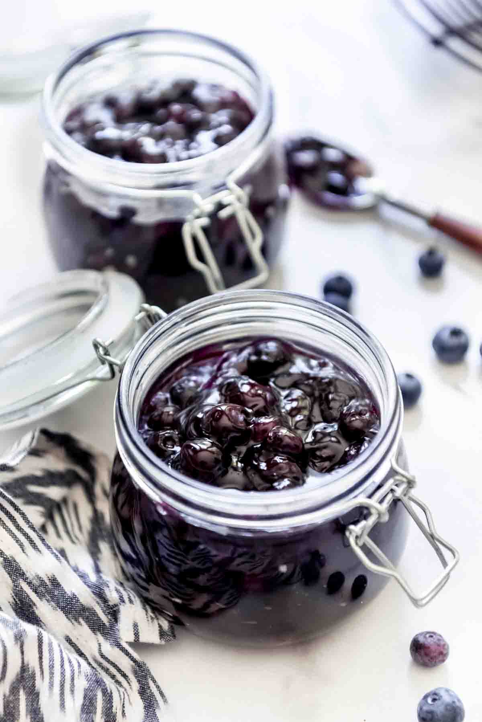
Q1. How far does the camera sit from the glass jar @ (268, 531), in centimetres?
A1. Approximately 51.4 cm.

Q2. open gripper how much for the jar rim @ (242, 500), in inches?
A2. Approximately 3.8 in.

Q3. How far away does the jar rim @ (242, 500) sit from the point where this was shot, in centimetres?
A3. Approximately 50.2 cm.

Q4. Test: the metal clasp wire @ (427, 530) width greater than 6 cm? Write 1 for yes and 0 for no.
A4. 0

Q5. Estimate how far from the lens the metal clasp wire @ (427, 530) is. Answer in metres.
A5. Approximately 0.542 m.

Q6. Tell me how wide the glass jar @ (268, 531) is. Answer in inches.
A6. Approximately 4.1 in.

